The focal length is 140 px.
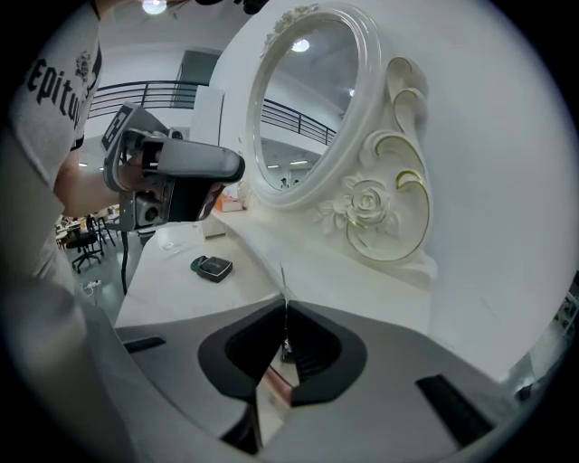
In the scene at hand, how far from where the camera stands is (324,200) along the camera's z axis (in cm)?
24.1

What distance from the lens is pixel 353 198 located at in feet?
0.577

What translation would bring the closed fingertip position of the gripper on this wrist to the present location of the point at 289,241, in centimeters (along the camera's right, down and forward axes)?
(0.3, -3.0, 18.5)

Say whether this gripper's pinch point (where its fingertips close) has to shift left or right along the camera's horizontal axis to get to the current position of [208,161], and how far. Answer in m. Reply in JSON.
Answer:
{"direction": "left", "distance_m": 0.058}

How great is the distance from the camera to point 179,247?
0.364m

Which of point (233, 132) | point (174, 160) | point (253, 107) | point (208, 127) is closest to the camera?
point (174, 160)

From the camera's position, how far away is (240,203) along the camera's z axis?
1.772 ft

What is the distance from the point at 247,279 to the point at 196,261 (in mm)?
140

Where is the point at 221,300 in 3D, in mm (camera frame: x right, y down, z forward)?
(-123, 123, 212)

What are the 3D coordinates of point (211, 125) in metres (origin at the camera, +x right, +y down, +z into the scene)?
(-0.650, -0.867, 0.857)

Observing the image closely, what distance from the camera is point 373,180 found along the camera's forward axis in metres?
0.161

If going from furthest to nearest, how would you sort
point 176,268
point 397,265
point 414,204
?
point 176,268 > point 397,265 > point 414,204

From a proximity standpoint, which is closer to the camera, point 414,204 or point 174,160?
point 174,160

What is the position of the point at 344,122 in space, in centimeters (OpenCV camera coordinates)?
(8.1, -16.7, 16.9)

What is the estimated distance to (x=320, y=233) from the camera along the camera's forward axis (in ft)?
0.854

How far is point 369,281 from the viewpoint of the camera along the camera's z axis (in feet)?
0.546

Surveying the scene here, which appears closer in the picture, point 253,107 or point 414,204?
point 414,204

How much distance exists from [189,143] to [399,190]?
223mm

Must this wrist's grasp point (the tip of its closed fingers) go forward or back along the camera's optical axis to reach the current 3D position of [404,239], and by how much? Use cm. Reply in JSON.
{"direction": "forward", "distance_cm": 3.7}

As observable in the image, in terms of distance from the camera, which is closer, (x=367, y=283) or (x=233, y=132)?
(x=367, y=283)

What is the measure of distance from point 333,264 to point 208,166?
205 mm

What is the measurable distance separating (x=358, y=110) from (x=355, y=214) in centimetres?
15.2

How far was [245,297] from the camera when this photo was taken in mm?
226

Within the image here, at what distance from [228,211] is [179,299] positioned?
388 mm

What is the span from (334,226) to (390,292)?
0.438ft

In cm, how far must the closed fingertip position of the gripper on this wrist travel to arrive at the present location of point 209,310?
16.9

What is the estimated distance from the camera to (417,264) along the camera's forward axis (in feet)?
0.441
